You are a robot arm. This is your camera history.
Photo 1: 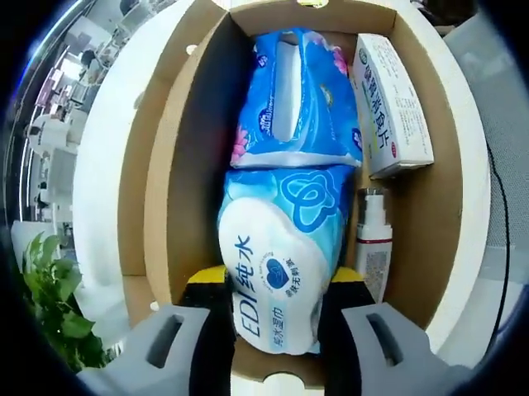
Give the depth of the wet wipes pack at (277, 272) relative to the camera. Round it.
about 0.08 m
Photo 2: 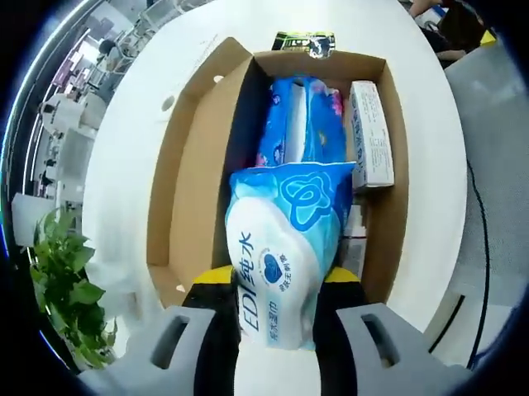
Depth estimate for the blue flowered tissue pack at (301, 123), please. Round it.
about 0.16 m
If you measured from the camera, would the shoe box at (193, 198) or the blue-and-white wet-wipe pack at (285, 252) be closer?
the blue-and-white wet-wipe pack
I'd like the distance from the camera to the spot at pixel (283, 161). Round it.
about 0.16 m
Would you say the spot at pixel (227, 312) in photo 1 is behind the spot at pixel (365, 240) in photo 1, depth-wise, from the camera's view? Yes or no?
no
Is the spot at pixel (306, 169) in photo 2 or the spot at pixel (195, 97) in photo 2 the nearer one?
the spot at pixel (306, 169) in photo 2
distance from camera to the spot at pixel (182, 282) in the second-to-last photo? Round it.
about 0.09 m
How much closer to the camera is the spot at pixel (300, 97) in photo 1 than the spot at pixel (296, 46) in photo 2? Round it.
0.14 m
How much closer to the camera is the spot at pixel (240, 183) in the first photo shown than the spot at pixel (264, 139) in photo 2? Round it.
0.07 m
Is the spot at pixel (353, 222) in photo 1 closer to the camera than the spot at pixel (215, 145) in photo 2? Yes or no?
yes
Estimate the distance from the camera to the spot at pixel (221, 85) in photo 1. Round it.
about 0.11 m
